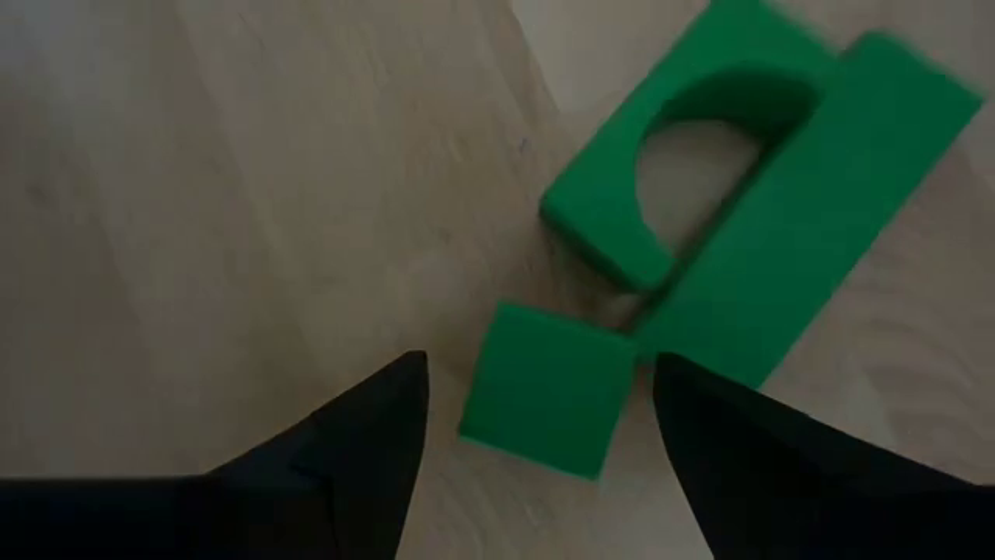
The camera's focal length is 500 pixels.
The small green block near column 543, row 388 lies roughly 0.8cm from the fingertips.
